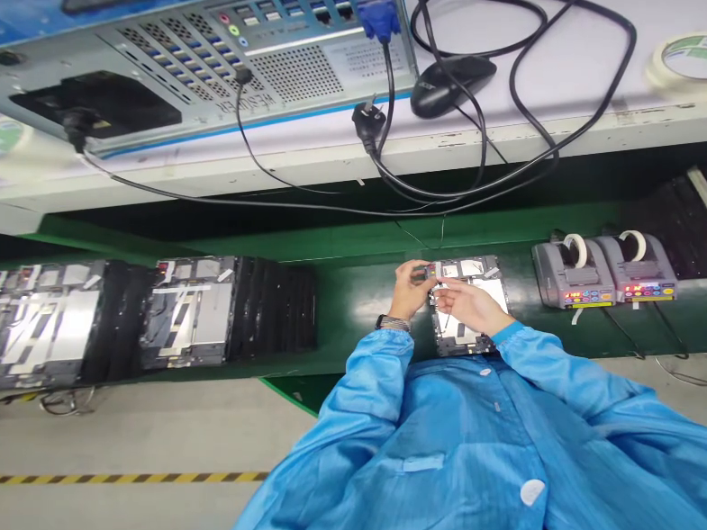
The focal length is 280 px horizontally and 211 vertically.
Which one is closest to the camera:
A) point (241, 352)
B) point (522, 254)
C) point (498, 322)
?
point (498, 322)

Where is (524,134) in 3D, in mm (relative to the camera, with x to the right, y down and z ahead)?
(178, -186, 263)

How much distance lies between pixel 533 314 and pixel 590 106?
539mm

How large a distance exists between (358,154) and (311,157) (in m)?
0.056

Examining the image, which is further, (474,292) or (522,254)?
(522,254)

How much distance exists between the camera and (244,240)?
2.767ft

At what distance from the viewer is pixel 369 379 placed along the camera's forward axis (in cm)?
42.2

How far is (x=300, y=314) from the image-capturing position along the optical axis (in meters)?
0.739

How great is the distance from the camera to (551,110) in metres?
0.255

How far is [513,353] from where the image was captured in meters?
0.371

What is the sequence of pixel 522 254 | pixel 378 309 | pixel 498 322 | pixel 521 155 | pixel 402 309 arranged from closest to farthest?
pixel 521 155 < pixel 498 322 < pixel 402 309 < pixel 522 254 < pixel 378 309

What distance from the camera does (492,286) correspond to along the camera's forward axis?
0.500 metres

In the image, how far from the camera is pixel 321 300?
79.1 cm

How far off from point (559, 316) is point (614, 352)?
16.7cm

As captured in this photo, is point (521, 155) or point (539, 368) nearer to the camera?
point (521, 155)

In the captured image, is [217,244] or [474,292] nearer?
[474,292]

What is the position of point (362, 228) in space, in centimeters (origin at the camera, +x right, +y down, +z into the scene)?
(2.6, -12.9, 78.7)

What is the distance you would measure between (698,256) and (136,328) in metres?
1.007

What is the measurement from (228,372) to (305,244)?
1.334 ft

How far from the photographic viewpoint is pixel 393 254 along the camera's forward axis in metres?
0.766

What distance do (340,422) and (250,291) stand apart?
337 mm

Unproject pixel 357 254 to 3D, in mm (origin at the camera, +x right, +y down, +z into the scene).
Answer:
(15, -38, 797)

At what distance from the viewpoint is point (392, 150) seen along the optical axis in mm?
323
